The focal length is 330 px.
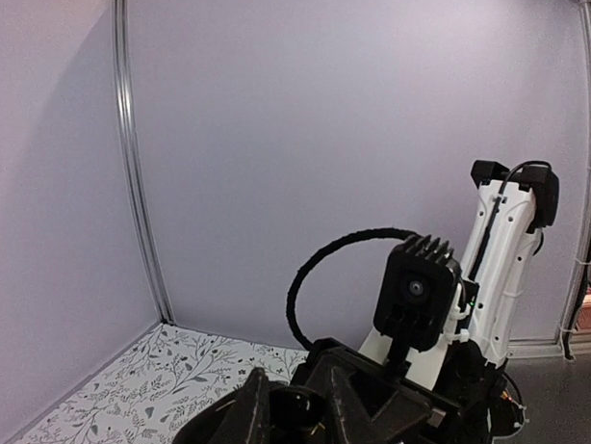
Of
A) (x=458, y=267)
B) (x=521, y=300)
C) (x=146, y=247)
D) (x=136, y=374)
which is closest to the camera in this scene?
(x=458, y=267)

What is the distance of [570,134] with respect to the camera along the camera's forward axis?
444 mm

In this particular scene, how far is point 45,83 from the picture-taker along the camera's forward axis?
0.514 metres

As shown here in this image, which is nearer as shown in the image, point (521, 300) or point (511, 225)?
point (511, 225)

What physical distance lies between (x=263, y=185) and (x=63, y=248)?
1.526 feet

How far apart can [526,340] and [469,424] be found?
289 millimetres

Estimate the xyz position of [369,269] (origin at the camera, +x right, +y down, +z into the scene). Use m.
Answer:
(0.150, 0.096, 0.654)

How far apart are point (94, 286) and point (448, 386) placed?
0.736 meters

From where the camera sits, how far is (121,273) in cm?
74.8

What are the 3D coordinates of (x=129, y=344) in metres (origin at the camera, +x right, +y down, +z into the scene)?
(-0.423, 0.314, 0.728)

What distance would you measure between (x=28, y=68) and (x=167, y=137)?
369 mm

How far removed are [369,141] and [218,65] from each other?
35.3 centimetres

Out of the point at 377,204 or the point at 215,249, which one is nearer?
the point at 377,204

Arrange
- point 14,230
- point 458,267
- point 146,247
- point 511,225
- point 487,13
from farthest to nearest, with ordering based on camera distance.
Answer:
point 146,247, point 14,230, point 487,13, point 511,225, point 458,267

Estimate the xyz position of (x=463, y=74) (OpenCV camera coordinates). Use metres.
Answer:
(0.298, -0.259, 0.490)

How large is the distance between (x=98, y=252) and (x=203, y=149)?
352 millimetres

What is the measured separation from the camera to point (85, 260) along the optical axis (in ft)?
2.110

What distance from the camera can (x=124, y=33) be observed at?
67.6cm

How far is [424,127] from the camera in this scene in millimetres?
540

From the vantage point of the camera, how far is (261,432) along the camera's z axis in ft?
0.205

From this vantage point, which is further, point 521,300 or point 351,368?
point 521,300

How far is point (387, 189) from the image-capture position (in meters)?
0.595

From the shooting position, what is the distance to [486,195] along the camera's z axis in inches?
12.45
